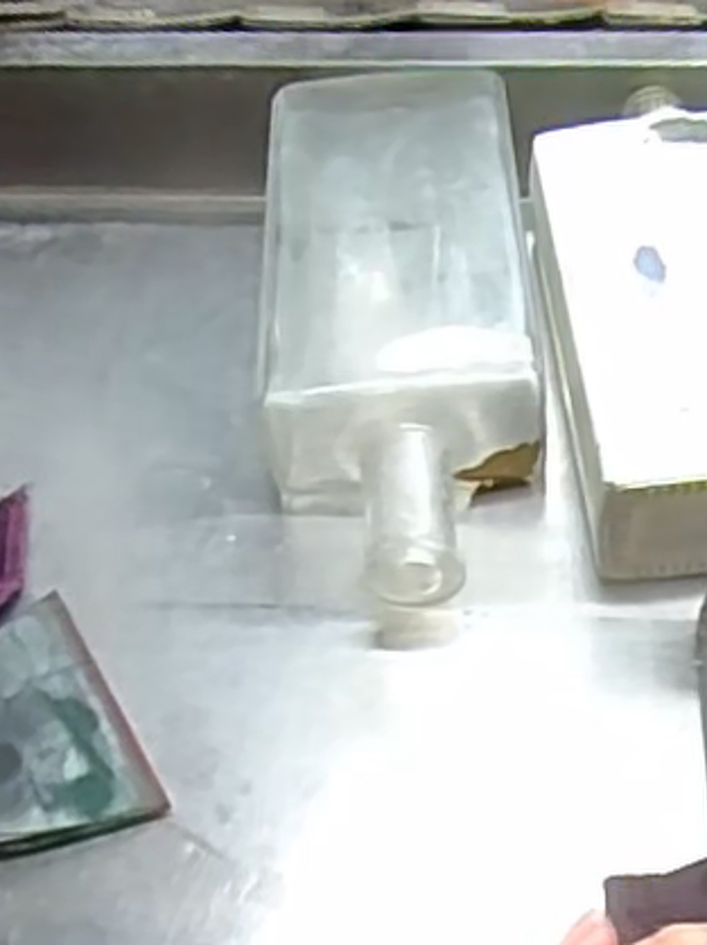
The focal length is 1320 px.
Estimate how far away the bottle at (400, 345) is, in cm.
45.1
